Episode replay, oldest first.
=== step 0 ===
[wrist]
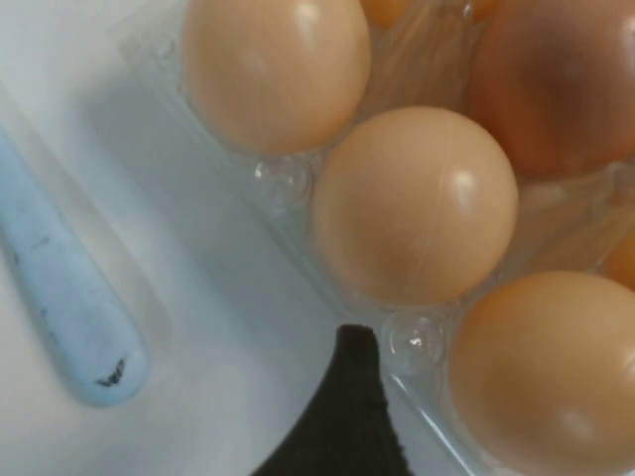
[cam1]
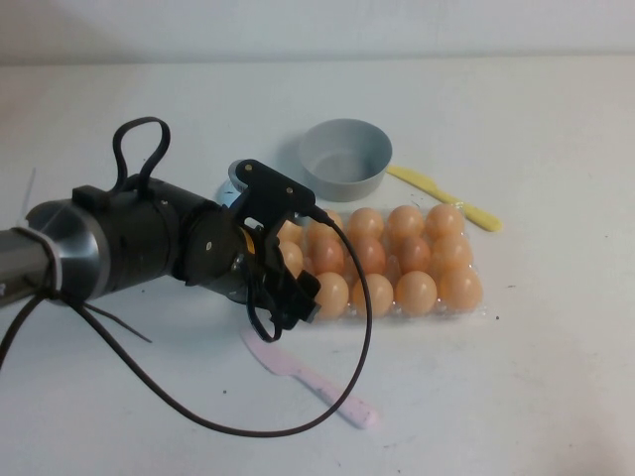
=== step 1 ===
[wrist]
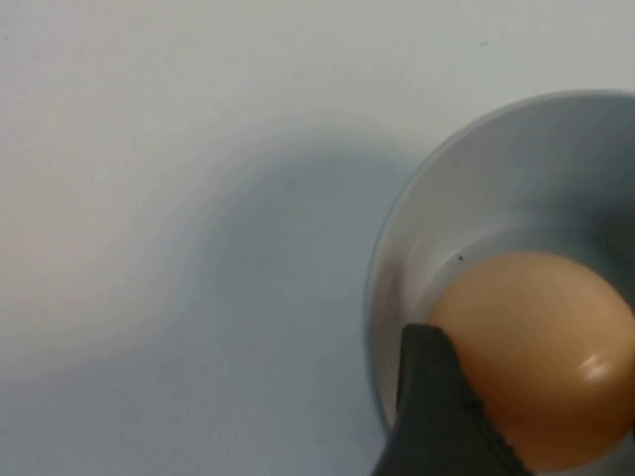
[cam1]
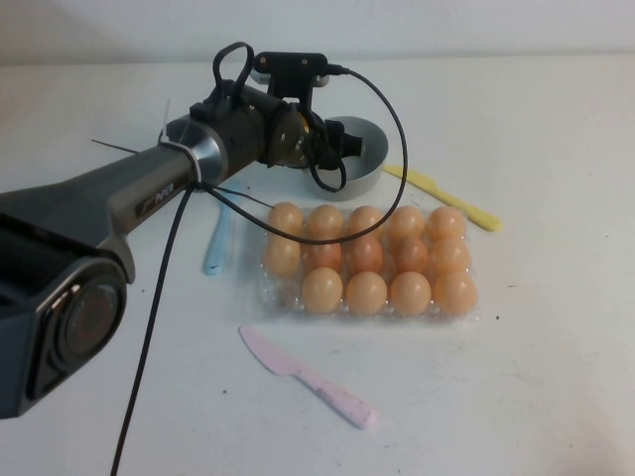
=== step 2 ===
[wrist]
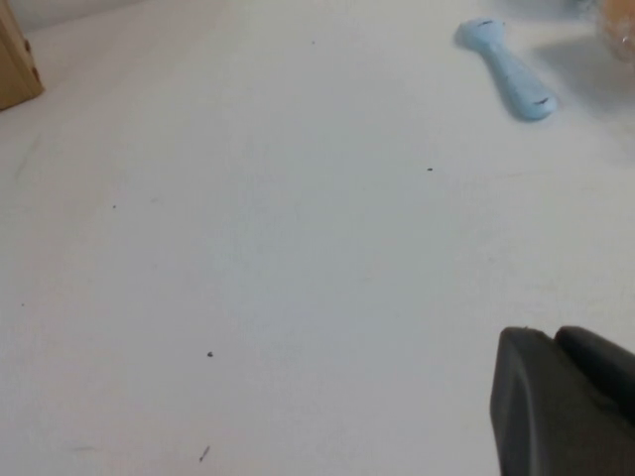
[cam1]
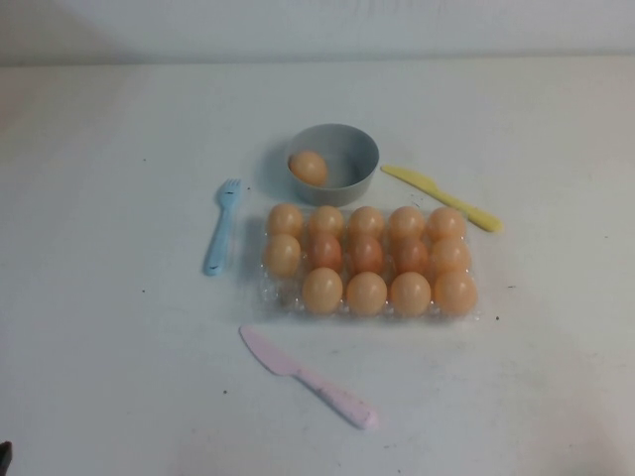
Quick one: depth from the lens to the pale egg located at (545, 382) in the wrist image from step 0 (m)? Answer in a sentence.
The z-distance from the camera to the pale egg located at (545, 382) in the wrist image from step 0 is 0.116 metres.
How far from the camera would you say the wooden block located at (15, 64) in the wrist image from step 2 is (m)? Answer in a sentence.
The distance between the camera and the wooden block located at (15, 64) in the wrist image from step 2 comes out to 0.512 metres.
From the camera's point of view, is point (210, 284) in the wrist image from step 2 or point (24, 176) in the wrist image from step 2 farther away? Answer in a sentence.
Of the pair point (24, 176) in the wrist image from step 2 and point (210, 284) in the wrist image from step 2, the one farther out is point (24, 176) in the wrist image from step 2.
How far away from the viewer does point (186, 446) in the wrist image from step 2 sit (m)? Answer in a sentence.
Measured from the camera, point (186, 446) in the wrist image from step 2 is 0.256 metres away.
